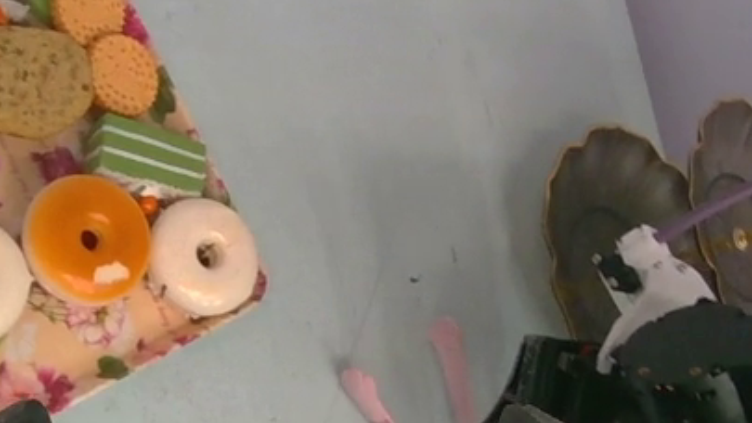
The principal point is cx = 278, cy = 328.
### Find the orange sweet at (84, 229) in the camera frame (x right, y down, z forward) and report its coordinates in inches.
[-4.1, -2.1, 16.8]

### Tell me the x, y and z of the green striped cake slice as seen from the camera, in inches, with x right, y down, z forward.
[-3.0, -3.9, 17.8]

